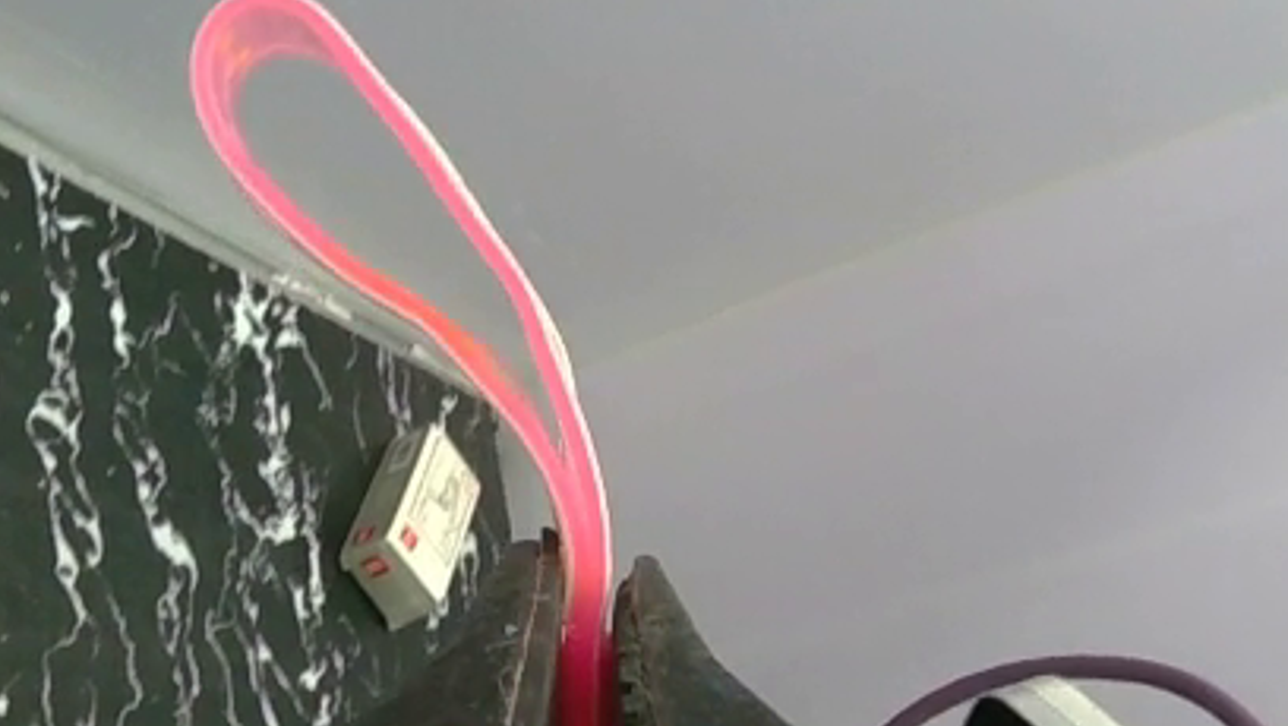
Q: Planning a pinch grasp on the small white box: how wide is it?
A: ~6.5cm.
